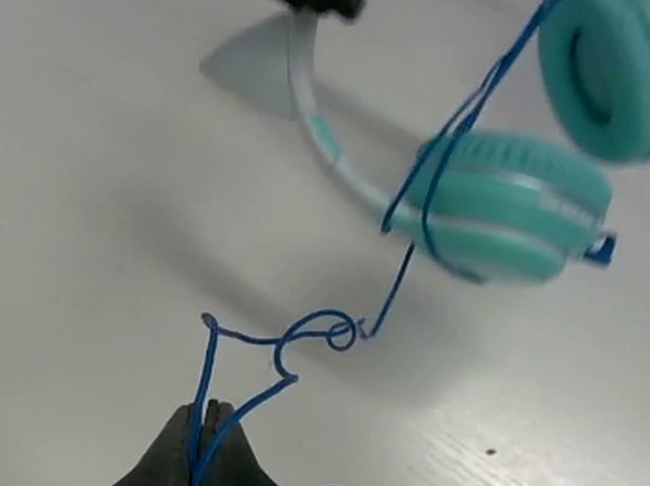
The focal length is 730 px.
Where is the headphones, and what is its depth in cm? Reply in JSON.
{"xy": [636, 45], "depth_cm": 28.4}
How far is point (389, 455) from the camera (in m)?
0.42
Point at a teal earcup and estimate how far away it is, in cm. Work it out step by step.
Position in the image: (520, 205)
Edges: (494, 278), (543, 141)
Span in the image = √((543 − 494)² + (278 − 141)²) = 145 px
Real span ≈ 6.1 cm
Depth = focal length × real span ÷ span in the image = 730 × 6.1 ÷ 145 = 30.7 cm
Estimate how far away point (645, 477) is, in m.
0.41
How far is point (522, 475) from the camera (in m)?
0.41
